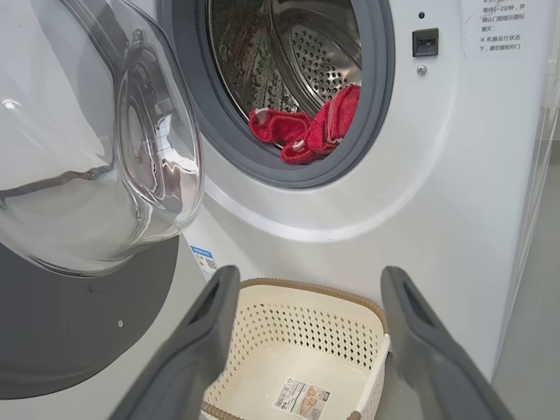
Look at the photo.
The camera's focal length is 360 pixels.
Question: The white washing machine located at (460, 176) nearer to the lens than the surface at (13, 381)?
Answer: no

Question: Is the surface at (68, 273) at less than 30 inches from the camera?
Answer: yes

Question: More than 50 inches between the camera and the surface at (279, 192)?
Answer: no

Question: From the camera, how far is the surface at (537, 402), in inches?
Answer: I'd say 17.1 inches.

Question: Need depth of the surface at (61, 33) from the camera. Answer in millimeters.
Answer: That's 265 millimeters.

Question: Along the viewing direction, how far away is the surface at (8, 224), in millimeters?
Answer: Around 246 millimeters.

